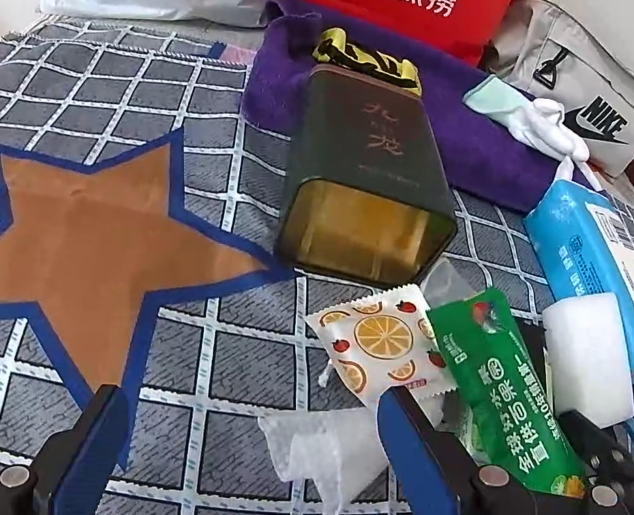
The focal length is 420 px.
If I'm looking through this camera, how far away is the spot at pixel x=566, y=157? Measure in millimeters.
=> 373mm
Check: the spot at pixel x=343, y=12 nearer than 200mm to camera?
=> no
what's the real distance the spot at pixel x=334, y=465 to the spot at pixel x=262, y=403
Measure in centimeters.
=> 4.2cm
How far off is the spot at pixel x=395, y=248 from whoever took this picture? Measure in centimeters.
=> 20.8cm
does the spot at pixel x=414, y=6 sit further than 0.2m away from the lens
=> yes
